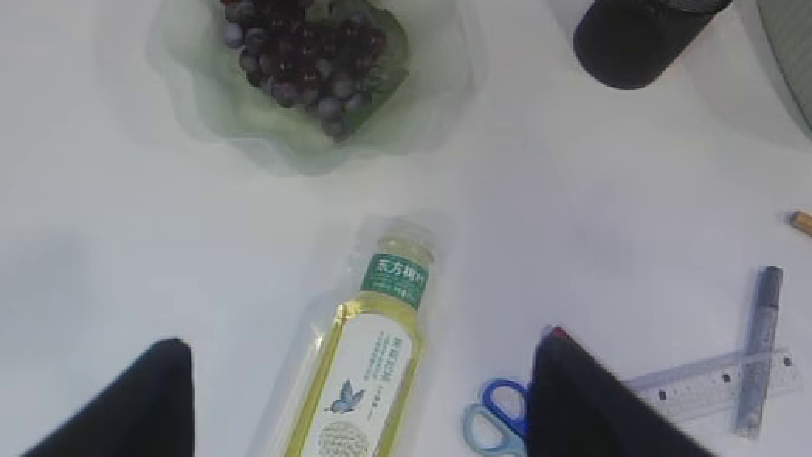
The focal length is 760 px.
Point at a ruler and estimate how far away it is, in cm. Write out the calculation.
Pixel: (699, 389)
Endpoints: (708, 360), (721, 410)
Size in the image = sqrt((721 - 708)^2 + (410 - 360)^2) = 52 px
True size: about 3.5 cm
Distance = focal length * true size / size in the image = 760 * 3.5 / 52 = 51.2 cm
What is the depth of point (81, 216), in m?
0.535
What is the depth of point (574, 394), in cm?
9.8
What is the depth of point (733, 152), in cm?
62.0
